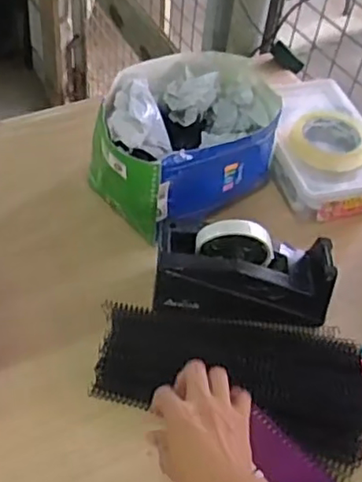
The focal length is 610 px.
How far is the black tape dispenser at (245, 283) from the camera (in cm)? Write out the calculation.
Edges: (156, 263), (335, 284)
Real span ≈ 20.3 cm
Span in the image = √((335 - 156)² + (284 - 263)²) = 180 px
Distance from the camera = focal length · real span / span in the image = 610 · 20.3 / 180 = 68.8 cm
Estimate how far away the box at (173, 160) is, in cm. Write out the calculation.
Edges: (152, 60), (152, 245)
Real span ≈ 24.7 cm
Span in the image = 245 - 60 = 185 px
Distance from the camera = focal length · real span / span in the image = 610 · 24.7 / 185 = 81.4 cm
